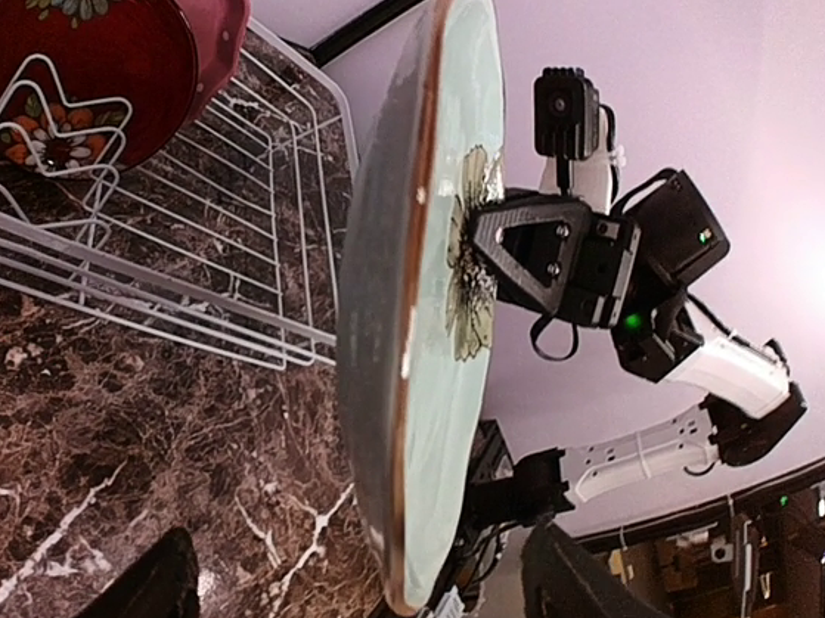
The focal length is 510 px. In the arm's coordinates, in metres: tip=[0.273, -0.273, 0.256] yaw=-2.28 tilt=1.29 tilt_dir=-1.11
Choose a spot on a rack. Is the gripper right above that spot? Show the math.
Rack: pixel (186, 247)
Going straight down, the gripper lands at: (5, 550)
Error right in the image: about 0.075 m
Error up in the image: about 0.272 m
Image right, in the arm's axes = (cos(yaw), sin(yaw)) = (cos(-2.28), sin(-2.28)) = (-0.651, -0.759)
Image up, in the arm's axes = (-sin(yaw), cos(yaw)) = (0.759, -0.651)
Move = error right * image right + error up * image up = 0.075 * (-0.651, -0.759) + 0.272 * (0.759, -0.651) = (0.158, -0.234) m
Goal = tip + move = (0.273, -0.273) + (0.158, -0.234) = (0.431, -0.507) m
Distance to move = sqrt(0.158^2 + (-0.234)^2) = 0.282 m
Lined up (within 0.02 m)? 0.282 >= 0.02, so no
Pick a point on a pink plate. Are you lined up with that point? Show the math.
Pink plate: pixel (222, 18)
Going straight down, the gripper lands at: (5, 550)
Error right in the image: about -0.034 m (as if seen from straight overhead; perspective puts the point's pixel right of the landing spot)
Error up in the image: about 0.329 m
Image right, in the arm's axes = (cos(yaw), sin(yaw)) = (cos(-2.28), sin(-2.28)) = (-0.651, -0.759)
Image up, in the arm's axes = (-sin(yaw), cos(yaw)) = (0.759, -0.651)
Move = error right * image right + error up * image up = -0.034 * (-0.651, -0.759) + 0.329 * (0.759, -0.651) = (0.272, -0.188) m
Goal = tip + move = (0.273, -0.273) + (0.272, -0.188) = (0.545, -0.461) m
Distance to move = sqrt(0.272^2 + (-0.188)^2) = 0.331 m
Lined up (within 0.02 m)? 0.331 >= 0.02, so no
